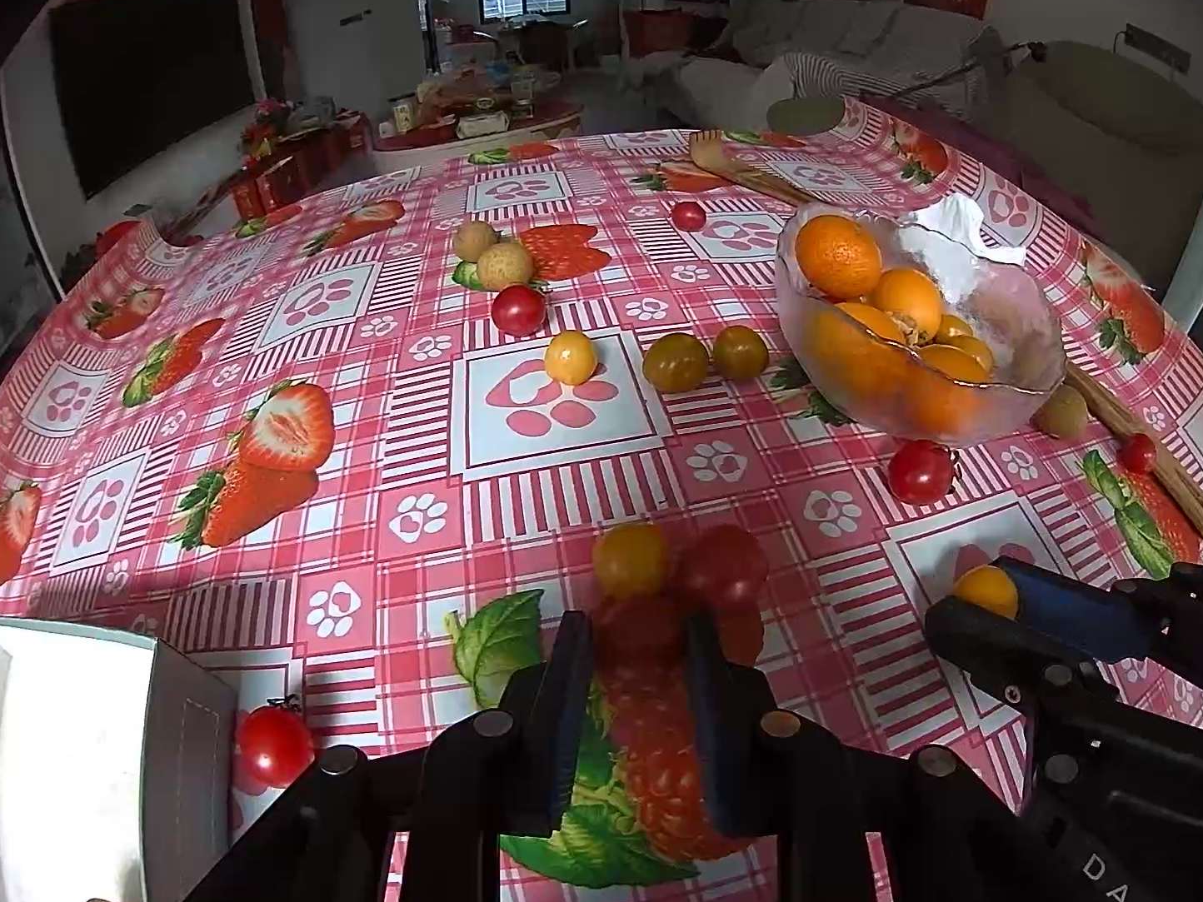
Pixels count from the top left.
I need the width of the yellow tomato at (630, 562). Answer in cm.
1.9 centimeters
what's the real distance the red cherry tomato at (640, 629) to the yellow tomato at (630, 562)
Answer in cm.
1.7 centimeters
